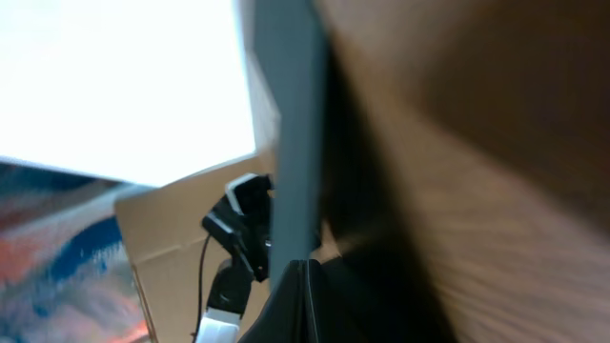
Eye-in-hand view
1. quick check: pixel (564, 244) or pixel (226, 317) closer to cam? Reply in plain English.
Pixel (564, 244), by the look of it.
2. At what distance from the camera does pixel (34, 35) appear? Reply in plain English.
Pixel (34, 35) sits about 25.1 cm away.
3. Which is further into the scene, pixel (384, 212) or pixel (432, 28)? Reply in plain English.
Farther: pixel (384, 212)
